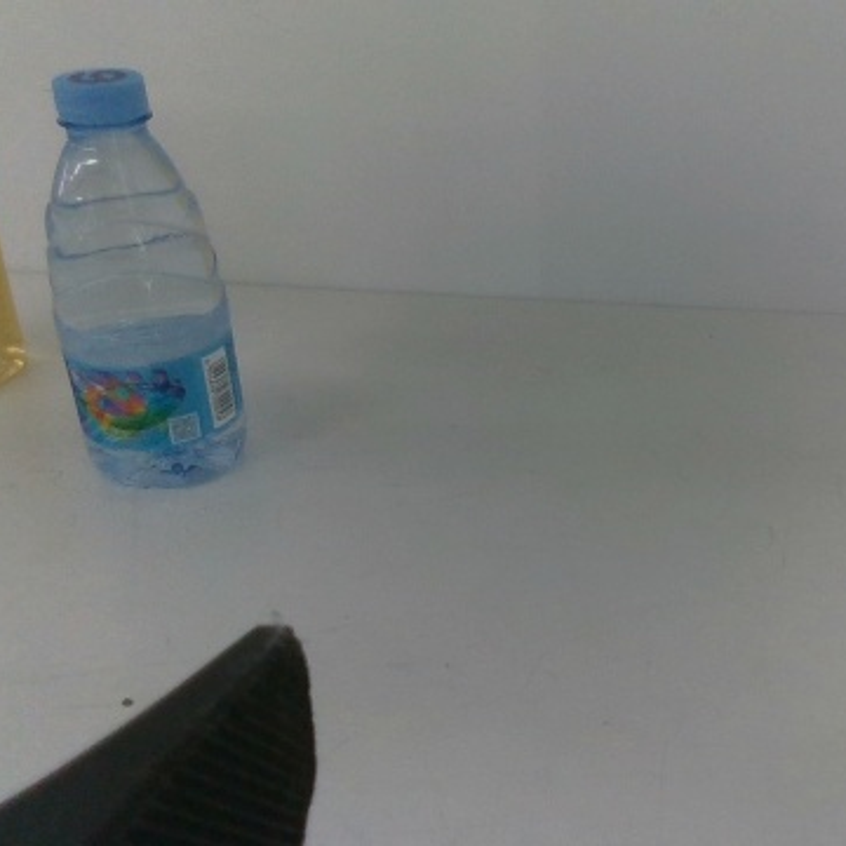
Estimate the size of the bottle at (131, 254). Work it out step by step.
Real span ≈ 16.3 cm
Edges: (103, 69), (168, 485)
Span in the image = sqrt((168 - 103)^2 + (485 - 69)^2) = 421 px
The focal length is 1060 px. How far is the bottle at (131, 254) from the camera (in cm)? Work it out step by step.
Distance = focal length * real span / span in the image = 1060 * 16.3 / 421 = 41.0 cm
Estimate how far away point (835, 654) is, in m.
0.368
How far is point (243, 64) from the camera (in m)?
0.576
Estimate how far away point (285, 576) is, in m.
0.398
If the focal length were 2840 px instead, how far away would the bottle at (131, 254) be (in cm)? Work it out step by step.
Distance = focal length * real span / span in the image = 2840 * 16.3 / 421 = 110.0 cm
